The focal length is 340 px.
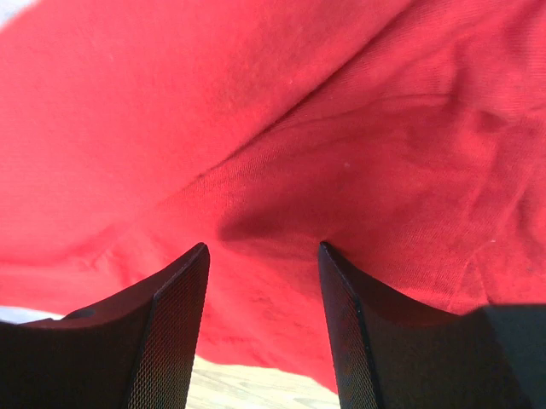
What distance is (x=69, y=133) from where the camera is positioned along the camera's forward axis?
0.16 meters

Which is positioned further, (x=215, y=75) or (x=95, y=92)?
(x=95, y=92)

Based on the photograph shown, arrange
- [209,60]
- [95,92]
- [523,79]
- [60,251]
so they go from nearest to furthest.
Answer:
[523,79]
[209,60]
[95,92]
[60,251]

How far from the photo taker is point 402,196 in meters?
0.12

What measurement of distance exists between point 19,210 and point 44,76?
11.2 centimetres

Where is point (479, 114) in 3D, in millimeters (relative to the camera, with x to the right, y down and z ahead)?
(63, -28, 103)

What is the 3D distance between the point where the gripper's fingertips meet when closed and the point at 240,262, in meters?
0.02

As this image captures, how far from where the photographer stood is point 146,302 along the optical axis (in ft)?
0.28

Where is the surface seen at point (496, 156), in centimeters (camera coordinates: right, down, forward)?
(7.1, -1.6, 10.7)

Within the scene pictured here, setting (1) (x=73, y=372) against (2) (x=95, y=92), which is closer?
(1) (x=73, y=372)

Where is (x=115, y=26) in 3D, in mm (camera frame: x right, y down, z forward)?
(-59, -67, 123)

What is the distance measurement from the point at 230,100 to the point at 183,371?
96mm

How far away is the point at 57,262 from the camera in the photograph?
0.791 ft

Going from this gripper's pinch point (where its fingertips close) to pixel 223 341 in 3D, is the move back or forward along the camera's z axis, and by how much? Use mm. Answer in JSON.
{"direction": "forward", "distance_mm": 65}

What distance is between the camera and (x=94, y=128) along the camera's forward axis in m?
0.16

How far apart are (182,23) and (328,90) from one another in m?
0.06

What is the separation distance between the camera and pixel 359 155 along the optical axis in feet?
0.40

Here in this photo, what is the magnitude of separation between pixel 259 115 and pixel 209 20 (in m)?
0.04

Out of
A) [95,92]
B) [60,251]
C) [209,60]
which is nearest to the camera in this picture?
[209,60]

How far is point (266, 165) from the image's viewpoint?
0.446 ft

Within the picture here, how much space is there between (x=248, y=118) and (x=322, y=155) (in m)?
0.03

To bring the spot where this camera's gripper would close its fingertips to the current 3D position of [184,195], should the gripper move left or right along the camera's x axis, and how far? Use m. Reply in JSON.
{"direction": "left", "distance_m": 0.038}

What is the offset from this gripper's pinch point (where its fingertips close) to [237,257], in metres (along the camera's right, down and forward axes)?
(-0.012, 0.005, 0.015)

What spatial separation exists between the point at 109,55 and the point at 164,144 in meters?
0.04

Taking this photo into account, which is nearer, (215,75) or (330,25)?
(330,25)

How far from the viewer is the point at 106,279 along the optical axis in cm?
22.9

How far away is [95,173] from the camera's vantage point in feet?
0.57
